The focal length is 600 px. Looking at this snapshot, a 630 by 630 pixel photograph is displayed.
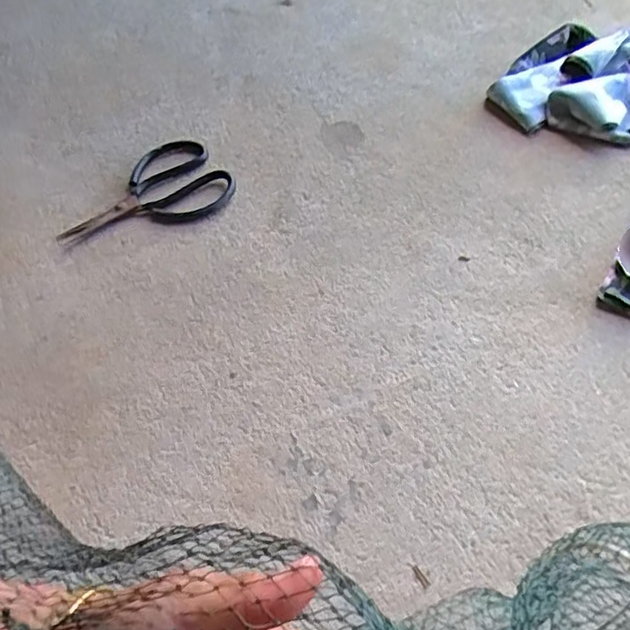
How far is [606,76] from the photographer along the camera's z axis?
70.7cm

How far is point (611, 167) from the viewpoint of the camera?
2.211 feet

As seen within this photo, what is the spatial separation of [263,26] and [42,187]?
1.332 feet

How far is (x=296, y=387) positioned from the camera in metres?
0.52

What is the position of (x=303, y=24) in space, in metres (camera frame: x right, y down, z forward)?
(-0.015, -0.408, 0.840)

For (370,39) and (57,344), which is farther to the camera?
(370,39)

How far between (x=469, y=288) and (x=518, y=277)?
5.2 centimetres

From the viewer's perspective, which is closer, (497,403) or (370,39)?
(497,403)

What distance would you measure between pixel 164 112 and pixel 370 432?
47.6cm

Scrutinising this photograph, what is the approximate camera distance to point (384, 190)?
0.66 m

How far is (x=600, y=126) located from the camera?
0.68 meters

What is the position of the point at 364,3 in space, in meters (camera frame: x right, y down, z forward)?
(0.073, -0.456, 0.875)

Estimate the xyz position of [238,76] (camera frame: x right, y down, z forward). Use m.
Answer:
(-0.099, -0.310, 0.777)

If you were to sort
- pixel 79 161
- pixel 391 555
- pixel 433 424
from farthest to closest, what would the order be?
pixel 79 161 → pixel 433 424 → pixel 391 555

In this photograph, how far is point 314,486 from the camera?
18.61 inches

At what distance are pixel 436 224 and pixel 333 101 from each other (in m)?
0.23

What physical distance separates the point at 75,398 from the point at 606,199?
1.873 feet

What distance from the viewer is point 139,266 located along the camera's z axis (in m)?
0.59

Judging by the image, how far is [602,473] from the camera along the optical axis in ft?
1.55

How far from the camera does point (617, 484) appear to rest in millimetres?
468

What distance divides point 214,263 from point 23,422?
224 mm

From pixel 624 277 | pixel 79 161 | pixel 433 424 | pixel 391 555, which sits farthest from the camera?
pixel 79 161

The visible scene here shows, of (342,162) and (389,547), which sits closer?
(389,547)
